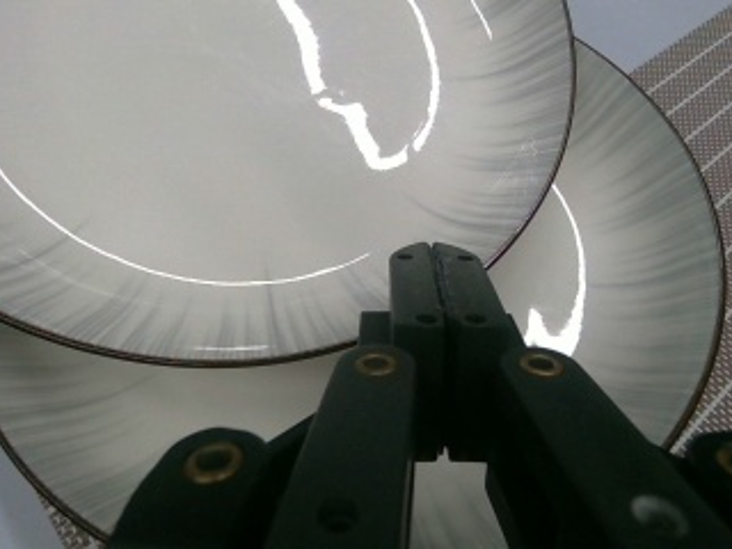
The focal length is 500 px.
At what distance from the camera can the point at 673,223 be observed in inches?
4.57

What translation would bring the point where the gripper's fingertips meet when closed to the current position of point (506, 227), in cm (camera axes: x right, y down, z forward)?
(2.5, -2.0, 2.7)

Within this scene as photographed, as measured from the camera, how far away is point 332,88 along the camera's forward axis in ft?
0.566

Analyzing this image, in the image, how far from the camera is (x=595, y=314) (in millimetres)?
120

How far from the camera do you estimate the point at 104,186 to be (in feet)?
0.470

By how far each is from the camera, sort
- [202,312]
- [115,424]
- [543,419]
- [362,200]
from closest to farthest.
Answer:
1. [543,419]
2. [115,424]
3. [202,312]
4. [362,200]

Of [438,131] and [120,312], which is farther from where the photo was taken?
[438,131]

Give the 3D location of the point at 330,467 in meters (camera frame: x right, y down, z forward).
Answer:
(-0.004, 0.021, 0.054)

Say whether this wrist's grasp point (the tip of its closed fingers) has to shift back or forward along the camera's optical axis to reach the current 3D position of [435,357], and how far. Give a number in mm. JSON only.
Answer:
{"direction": "back", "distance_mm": 34}

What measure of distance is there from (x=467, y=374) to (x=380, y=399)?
1.8 cm

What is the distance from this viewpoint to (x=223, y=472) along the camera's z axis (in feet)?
0.187

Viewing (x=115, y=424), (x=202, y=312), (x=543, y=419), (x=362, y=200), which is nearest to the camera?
(x=543, y=419)

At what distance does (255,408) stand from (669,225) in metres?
0.107

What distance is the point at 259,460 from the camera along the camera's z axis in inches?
2.27

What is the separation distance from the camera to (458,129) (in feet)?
0.540

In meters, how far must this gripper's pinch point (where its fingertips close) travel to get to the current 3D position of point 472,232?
0.042

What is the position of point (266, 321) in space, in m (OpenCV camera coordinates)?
(-0.025, 0.012, 0.127)

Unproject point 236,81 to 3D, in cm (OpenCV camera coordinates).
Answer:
(-4.3, -6.5, 16.8)

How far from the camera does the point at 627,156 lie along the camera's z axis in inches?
5.22

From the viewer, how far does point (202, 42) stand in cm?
16.5

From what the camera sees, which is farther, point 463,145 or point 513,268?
point 463,145

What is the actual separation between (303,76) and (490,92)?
64mm

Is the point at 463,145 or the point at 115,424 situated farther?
the point at 463,145

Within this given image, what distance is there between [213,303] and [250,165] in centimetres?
5.3

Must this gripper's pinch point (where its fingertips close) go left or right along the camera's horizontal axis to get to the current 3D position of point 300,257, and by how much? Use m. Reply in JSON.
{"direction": "left", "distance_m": 0.033}

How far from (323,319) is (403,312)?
5.1cm

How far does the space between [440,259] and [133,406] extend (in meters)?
0.073
